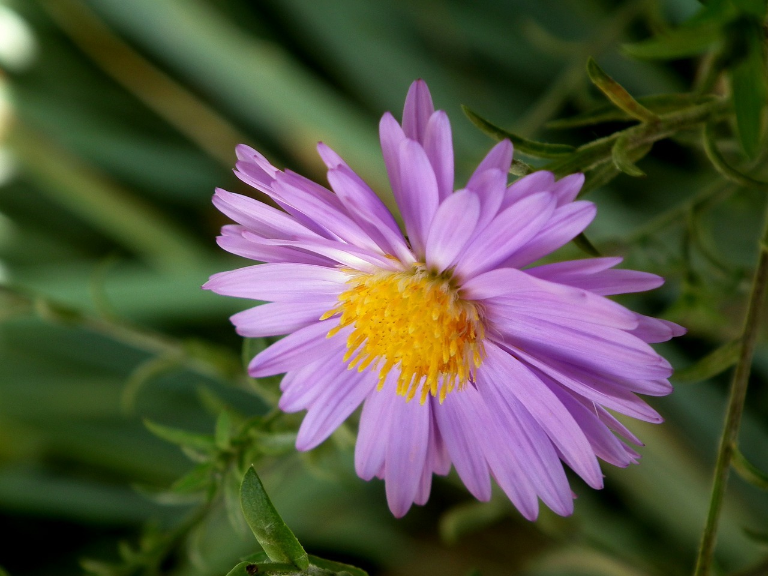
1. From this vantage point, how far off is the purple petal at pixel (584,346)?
~2.6 inches.
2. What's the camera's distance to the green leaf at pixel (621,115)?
~2.6 inches.
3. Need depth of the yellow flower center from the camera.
~3.0 inches.
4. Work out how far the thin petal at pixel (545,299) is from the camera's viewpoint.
~2.5 inches.
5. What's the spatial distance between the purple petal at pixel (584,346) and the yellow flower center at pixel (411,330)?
~0.6 inches.
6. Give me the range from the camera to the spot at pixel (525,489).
~2.8 inches.
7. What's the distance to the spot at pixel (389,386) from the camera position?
~3.1 inches.
